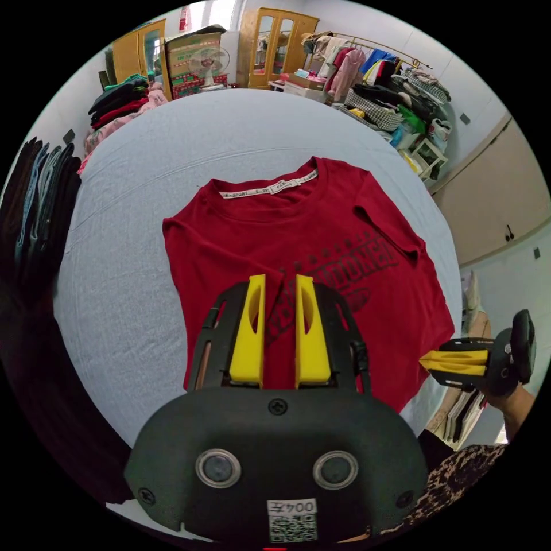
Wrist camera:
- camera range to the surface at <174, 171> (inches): 8.5
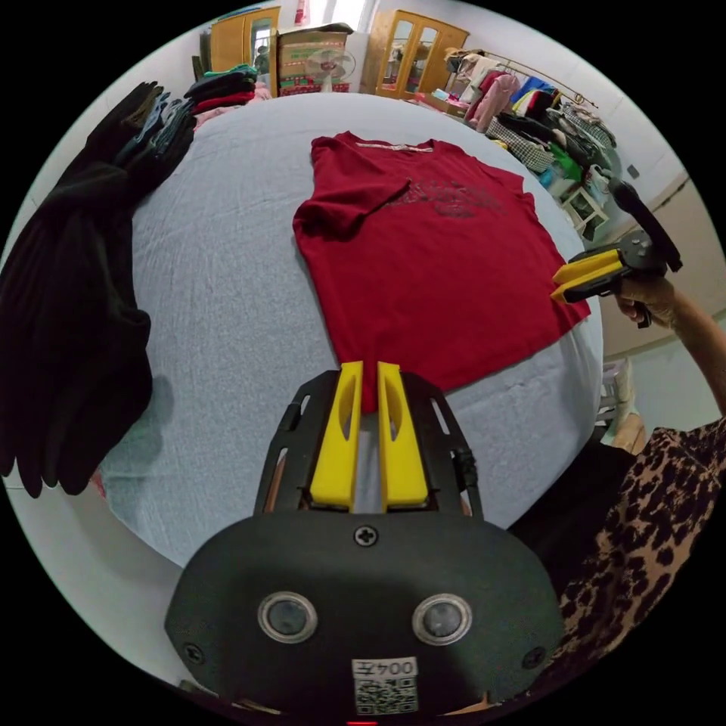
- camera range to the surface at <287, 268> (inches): 7.6
